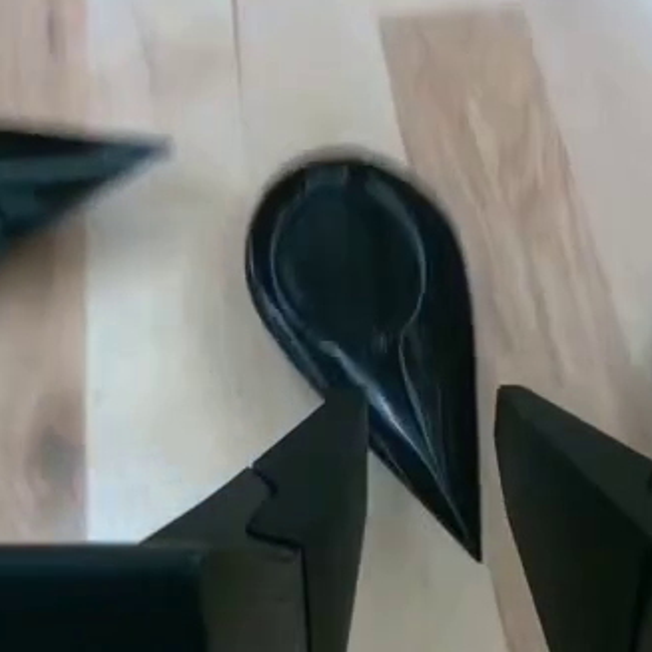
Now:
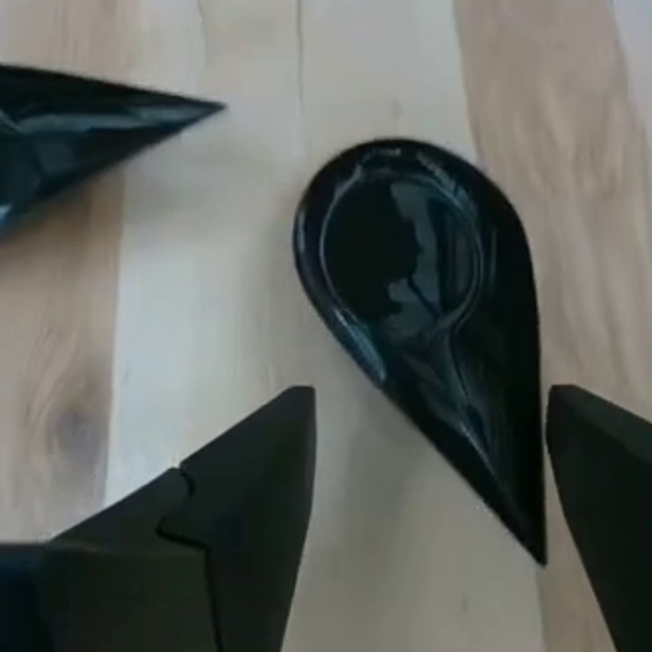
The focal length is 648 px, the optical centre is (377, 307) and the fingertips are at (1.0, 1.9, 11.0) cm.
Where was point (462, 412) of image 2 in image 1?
[405, 419]
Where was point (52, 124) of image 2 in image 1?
[10, 172]
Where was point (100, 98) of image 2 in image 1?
[53, 148]
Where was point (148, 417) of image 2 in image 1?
[121, 439]
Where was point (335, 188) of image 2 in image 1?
[280, 212]
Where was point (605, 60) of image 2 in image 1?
[523, 76]
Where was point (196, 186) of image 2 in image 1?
[152, 219]
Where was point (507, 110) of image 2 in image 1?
[436, 130]
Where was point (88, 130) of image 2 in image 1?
[44, 177]
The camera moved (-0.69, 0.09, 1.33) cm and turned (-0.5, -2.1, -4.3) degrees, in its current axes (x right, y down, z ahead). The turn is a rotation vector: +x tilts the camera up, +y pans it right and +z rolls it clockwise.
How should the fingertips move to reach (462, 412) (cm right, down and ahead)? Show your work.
Same point in image 1: (405, 419)
Lens distortion: small
With the camera's turn undone = (405, 419) rotated by (0.5, 2.1, 4.3) degrees = (420, 416)
Disparity in x = 420 - 462 = -42 px
Pixels from centre = 420 - 377 = 43 px
Depth = (focal length × move right - pixels from centre × move ahead) / disparity = (648 × (-0.69) - 43 × 1.33) / (-42) = (-447.12 - 57.19) / (-42) = -504.31 / (-42) = 12.0 cm
Right of the camera = (x - centre x) × depth / focal length = (462 - 377) × 12.0 / 648 = 1.6 cm
Down from the camera = (y - centre y) × depth / focal length = (412 - 307) × 12.0 / 648 = 1.9 cm
From the fingertips = (right, down, depth) - fingertips = (1.6, 1.9, 12.0) - (1.0, 1.9, 11.0) = (0.6, 0.0, 1.0) cm
Would closing now pinch that exact spot? maybe
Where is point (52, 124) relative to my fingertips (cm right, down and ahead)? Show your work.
Same point in image 1: (10, 172)
Lens distortion: small
With the camera's turn undone = (10, 172) rotated by (0.5, 2.1, 4.3) degrees = (51, 143)
Disparity in y = 143 - 124 = 19 px
Pixels from centre = 143 - 307 = -164 px
Depth = (focal length × move down - pixels from centre × move ahead) / disparity = (648 × 0.09 - (-164) × 1.33) / 19 = (58.32 - (-218.12)) / 19 = 276.44 / 19 = 14.5 cm
Right of the camera = (x - centre x) × depth / focal length = (52 - 377) × 14.5 / 648 = -7.3 cm
Down from the camera = (y - centre y) × depth / focal length = (124 - 307) × 14.5 / 648 = -4.1 cm
From the fingertips = (right, down, depth) - fingertips = (-7.3, -4.1, 14.5) - (1.0, 1.9, 11.0) = (-8.3, -6.0, 3.5) cm
Would closing now pinch that exact spot? no
